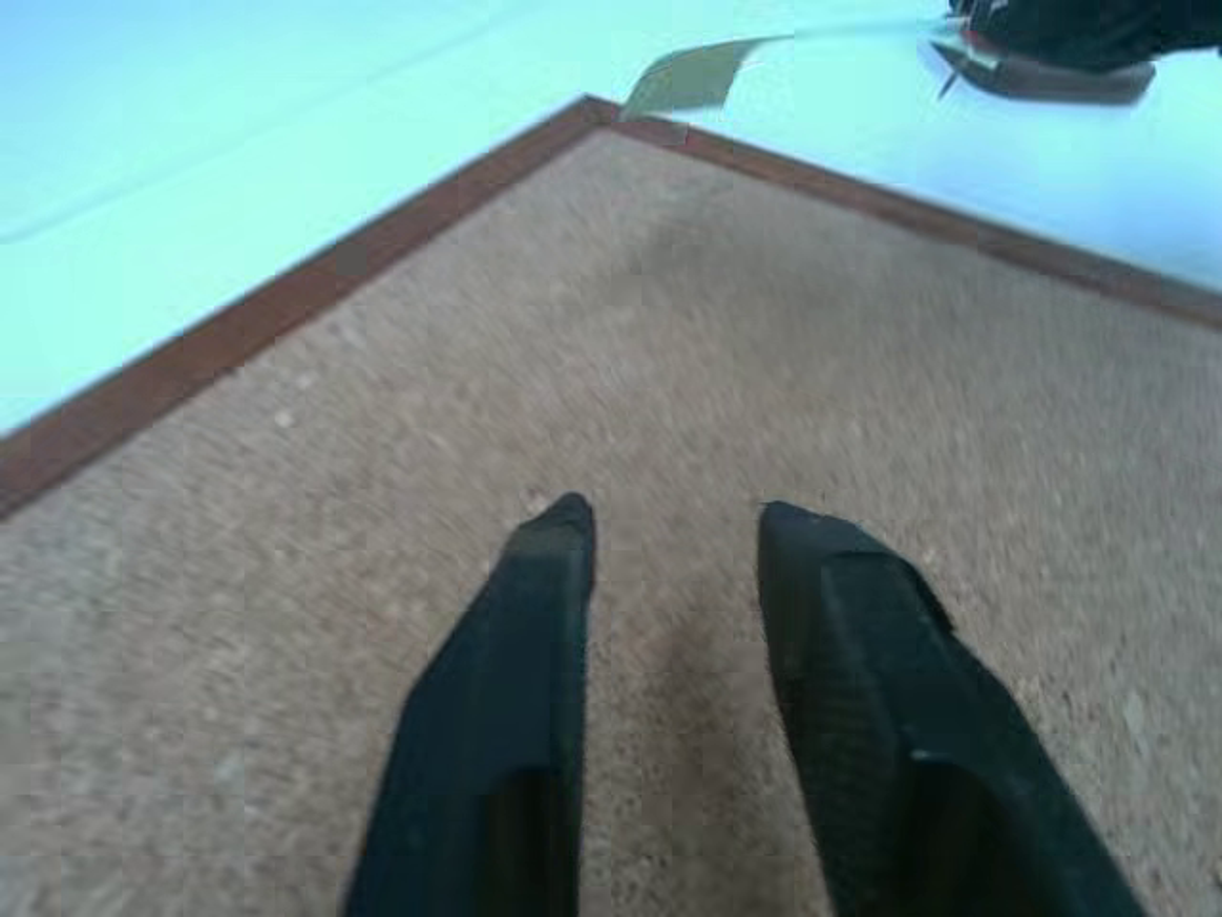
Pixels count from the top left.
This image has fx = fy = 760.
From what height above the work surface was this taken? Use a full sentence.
The lens's height over the work surface is 11.3cm.

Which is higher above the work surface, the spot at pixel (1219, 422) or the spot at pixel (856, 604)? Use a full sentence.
Of the spot at pixel (1219, 422) and the spot at pixel (856, 604), the spot at pixel (856, 604) is higher.

